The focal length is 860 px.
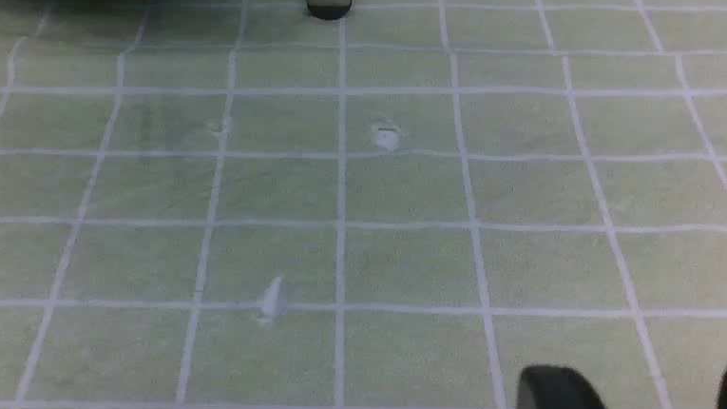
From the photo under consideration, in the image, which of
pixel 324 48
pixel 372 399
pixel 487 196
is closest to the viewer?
pixel 372 399

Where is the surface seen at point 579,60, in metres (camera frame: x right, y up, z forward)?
(0.092, 0.062, 0.380)

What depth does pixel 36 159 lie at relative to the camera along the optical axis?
32.9 cm

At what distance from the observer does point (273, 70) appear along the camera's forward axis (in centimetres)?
37.3

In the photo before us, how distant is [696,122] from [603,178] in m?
0.054

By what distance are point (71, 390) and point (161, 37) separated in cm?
20.4

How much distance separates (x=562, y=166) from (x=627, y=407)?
105 mm

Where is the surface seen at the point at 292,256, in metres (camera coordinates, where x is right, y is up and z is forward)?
(-0.024, -0.017, 0.289)

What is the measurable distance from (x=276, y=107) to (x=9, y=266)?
12.3cm

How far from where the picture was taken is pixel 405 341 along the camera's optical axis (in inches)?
10.28

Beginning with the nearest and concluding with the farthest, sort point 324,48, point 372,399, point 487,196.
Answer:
point 372,399 → point 487,196 → point 324,48

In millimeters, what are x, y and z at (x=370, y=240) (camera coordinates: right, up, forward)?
(2, -12, 294)

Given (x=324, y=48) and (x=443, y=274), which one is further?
(x=324, y=48)

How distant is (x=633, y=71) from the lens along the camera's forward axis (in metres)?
0.373

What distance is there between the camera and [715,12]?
0.422 meters

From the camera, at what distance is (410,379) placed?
251 millimetres

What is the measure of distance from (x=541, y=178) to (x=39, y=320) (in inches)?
7.12

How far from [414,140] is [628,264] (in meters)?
0.094

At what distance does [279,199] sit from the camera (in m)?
0.311

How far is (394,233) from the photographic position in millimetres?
296

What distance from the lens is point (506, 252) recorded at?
29.0cm

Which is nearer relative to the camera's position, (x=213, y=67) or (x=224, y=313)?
(x=224, y=313)

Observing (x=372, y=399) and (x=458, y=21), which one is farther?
(x=458, y=21)
